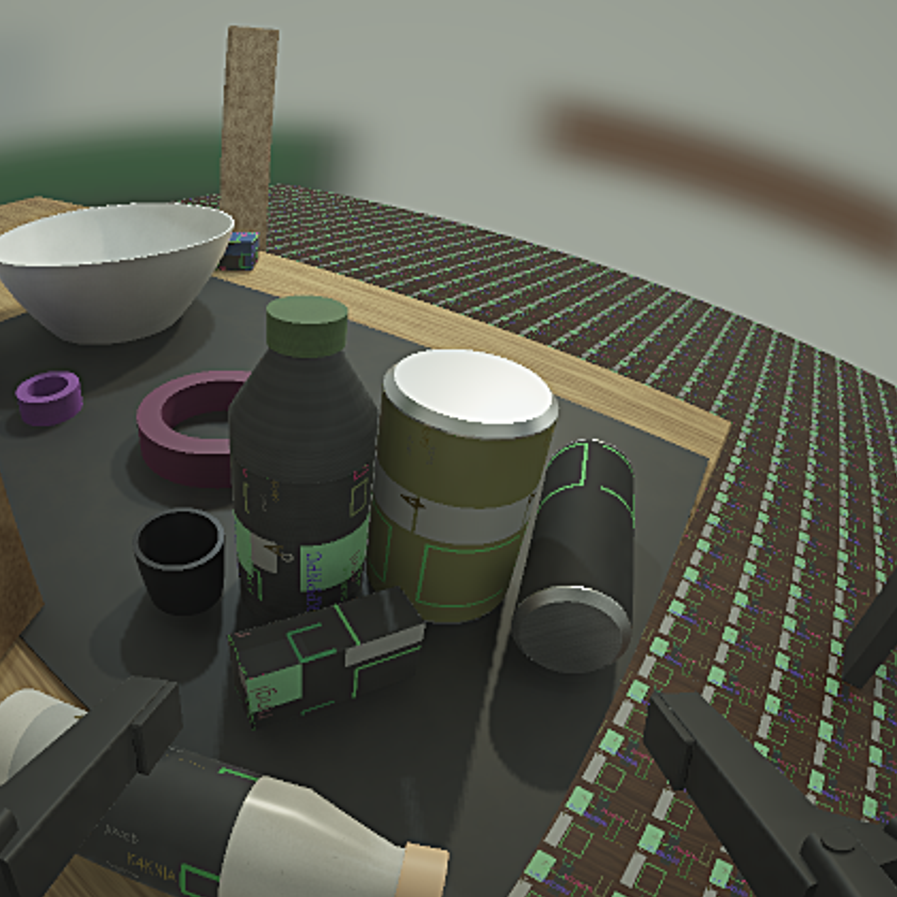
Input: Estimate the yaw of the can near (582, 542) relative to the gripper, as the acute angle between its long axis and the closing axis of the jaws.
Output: approx. 75 deg
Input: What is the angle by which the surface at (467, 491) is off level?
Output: approx. 90 deg
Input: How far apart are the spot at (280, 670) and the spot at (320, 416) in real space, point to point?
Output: approx. 3.7 inches
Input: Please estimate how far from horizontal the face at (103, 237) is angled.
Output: approx. 62 deg
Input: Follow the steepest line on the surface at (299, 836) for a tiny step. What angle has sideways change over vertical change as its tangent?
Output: approx. 70 deg
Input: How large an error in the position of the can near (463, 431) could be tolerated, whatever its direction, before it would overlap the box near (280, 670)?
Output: approx. 0.6 inches
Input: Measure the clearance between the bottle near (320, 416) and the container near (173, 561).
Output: approx. 0.2 inches
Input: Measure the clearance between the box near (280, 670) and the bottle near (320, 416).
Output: approx. 0.7 inches
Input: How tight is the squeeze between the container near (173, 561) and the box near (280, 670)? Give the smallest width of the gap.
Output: approx. 1.7 inches
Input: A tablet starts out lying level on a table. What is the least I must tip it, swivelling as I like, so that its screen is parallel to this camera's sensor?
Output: approx. 58 deg
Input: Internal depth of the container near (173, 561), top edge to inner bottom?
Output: approx. 1.2 inches
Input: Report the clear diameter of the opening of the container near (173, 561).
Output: approx. 1.5 inches
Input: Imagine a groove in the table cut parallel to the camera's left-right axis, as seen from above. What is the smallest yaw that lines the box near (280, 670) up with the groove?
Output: approx. 32 deg
